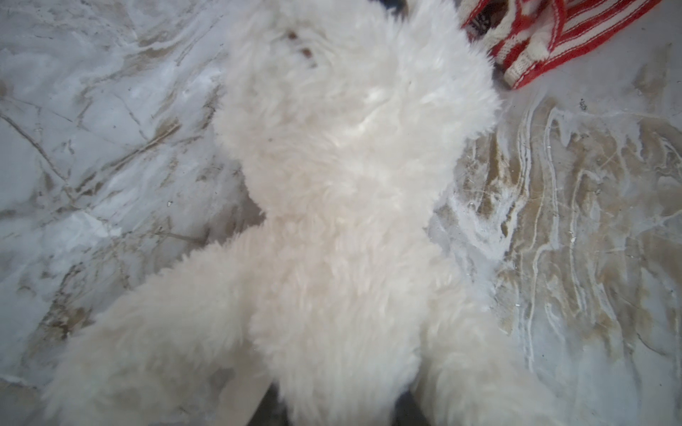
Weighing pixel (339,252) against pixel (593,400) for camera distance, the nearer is pixel (339,252).
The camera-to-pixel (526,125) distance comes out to 18.3cm.
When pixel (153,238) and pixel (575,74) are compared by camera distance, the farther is pixel (575,74).
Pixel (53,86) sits 17.3cm from the camera.
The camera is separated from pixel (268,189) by 8.9cm.
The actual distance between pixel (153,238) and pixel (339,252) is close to 14.5cm.
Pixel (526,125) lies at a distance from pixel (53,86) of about 35.0cm.
